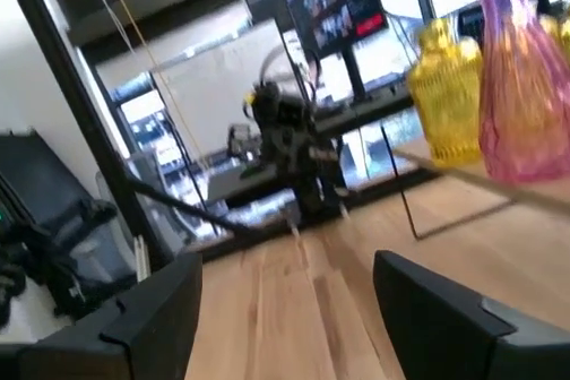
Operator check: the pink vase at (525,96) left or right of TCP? Right.
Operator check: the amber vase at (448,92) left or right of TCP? Right.
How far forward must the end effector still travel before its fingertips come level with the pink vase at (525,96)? 0.153 m.
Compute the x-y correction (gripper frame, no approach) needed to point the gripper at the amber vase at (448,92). Right 0.163 m / up 0.035 m.
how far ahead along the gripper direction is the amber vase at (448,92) 0.249 m.
